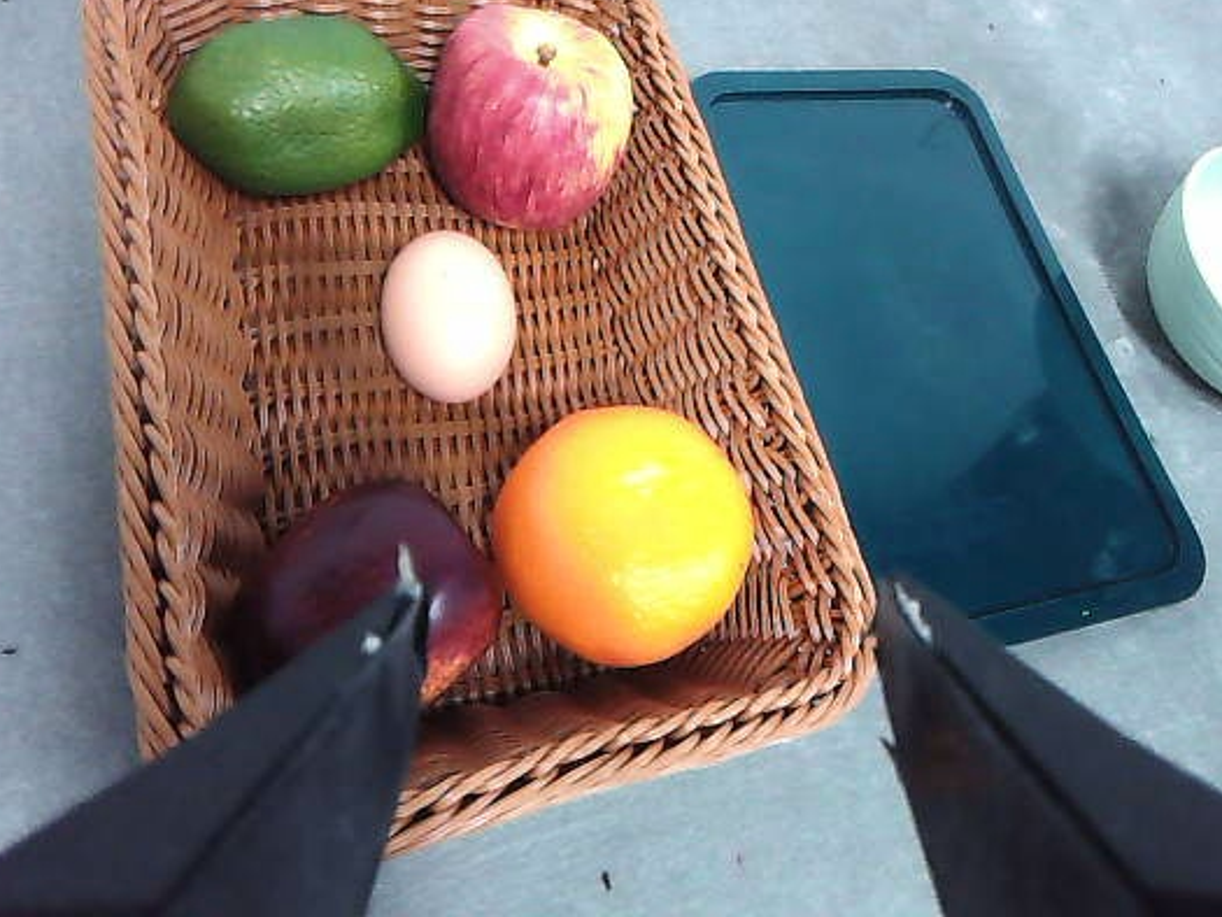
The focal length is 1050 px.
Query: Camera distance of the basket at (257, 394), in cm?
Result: 34.2
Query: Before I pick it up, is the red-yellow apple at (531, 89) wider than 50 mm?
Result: Yes
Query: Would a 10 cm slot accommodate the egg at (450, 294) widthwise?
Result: Yes
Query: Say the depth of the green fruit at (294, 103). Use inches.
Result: 13.4
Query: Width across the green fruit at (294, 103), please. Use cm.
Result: 5.7
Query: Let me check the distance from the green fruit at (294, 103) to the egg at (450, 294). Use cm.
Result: 7.9
